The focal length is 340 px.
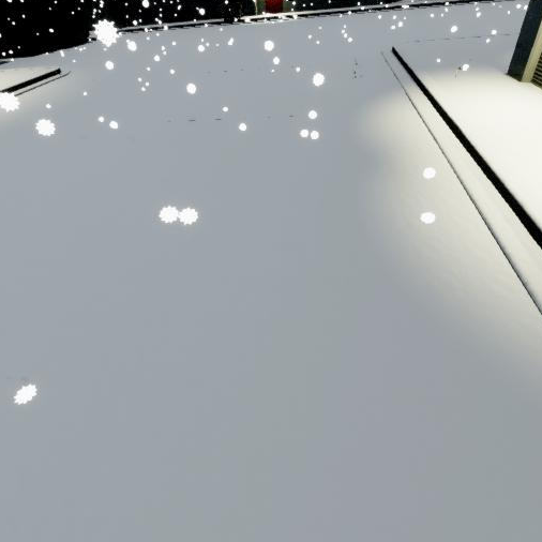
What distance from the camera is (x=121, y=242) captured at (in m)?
5.16

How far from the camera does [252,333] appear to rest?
371 cm

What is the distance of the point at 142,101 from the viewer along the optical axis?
1121 cm

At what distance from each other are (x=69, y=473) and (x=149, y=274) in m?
2.32

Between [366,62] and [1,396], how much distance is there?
14595 mm

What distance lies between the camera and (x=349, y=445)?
281 cm

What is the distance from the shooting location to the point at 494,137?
6204mm

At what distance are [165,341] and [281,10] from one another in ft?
110

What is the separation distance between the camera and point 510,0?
77.3ft

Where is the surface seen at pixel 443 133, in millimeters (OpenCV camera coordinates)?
(3631, -2894, 7010)

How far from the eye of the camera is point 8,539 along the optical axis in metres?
2.57

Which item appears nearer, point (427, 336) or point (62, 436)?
point (62, 436)

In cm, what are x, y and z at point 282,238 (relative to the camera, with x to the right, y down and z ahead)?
(16, -48, 488)

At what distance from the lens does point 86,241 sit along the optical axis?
17.3 feet

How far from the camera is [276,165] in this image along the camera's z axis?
6.69m

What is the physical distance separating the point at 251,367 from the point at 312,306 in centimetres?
99

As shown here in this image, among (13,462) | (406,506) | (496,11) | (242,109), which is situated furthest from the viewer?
(496,11)

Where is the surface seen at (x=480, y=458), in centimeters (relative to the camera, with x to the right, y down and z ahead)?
(157, 140, 265)

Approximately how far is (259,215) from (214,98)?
24.1 feet

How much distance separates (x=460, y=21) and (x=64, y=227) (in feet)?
75.5

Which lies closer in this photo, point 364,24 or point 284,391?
point 284,391

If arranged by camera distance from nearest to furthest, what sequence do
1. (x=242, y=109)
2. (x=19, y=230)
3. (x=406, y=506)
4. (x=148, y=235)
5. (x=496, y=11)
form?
1. (x=406, y=506)
2. (x=148, y=235)
3. (x=19, y=230)
4. (x=242, y=109)
5. (x=496, y=11)
